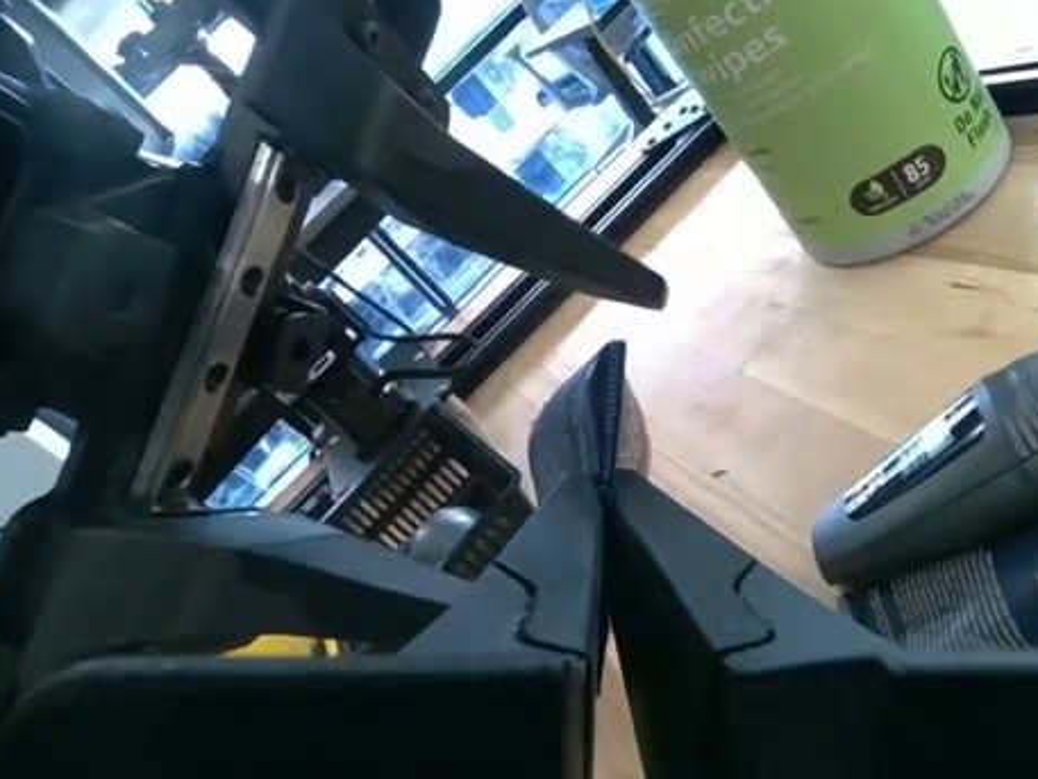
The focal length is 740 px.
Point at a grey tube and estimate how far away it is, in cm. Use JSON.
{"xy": [1005, 473], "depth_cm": 19.2}
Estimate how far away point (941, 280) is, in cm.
31.4
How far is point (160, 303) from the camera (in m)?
0.135
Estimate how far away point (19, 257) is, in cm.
12.3
